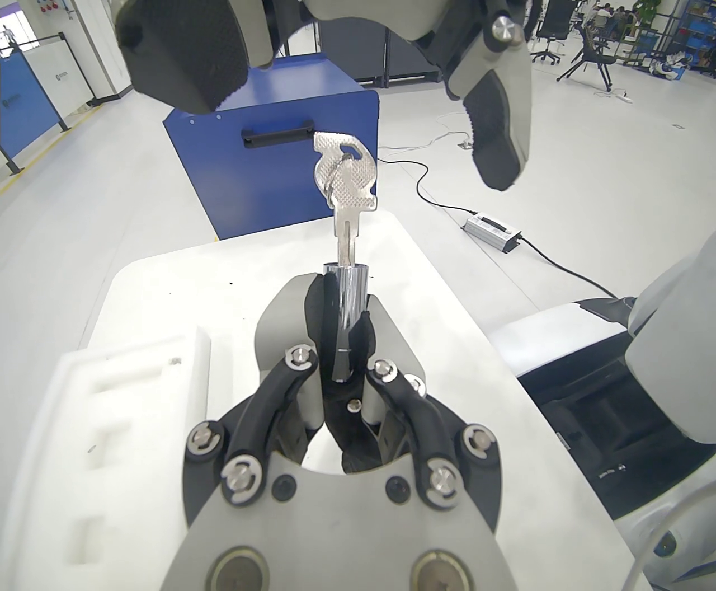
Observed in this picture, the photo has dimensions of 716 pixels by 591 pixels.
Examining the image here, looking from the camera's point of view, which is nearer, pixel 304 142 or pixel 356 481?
pixel 356 481

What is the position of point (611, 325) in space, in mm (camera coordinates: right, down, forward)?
(693, 64, 648)

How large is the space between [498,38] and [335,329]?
119mm

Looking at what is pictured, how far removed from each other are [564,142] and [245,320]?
3.166m

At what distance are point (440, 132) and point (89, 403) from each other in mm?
3055

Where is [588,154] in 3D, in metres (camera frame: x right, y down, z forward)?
(2.082, -1.238, 2.103)

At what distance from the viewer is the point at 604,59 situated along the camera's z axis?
3.418m

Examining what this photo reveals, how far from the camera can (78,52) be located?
3.644 metres

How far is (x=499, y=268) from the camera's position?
1319 mm

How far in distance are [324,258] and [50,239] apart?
2408 mm

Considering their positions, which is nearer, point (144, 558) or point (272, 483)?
point (272, 483)

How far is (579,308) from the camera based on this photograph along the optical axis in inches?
28.39

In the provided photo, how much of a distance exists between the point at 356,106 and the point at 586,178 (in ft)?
7.504

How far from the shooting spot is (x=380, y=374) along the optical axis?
0.270 feet

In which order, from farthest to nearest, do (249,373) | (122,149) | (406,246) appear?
(122,149) → (406,246) → (249,373)

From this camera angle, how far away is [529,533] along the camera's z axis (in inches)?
9.43

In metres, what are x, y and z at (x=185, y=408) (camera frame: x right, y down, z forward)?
(-0.181, 0.124, 0.302)

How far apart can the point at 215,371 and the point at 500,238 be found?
1.469 m

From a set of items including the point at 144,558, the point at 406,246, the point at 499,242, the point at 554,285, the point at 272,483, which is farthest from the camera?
the point at 499,242

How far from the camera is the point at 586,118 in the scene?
2.623m

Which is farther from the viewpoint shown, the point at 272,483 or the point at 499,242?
the point at 499,242

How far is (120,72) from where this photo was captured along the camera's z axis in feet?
14.077

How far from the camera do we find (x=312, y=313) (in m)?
0.103
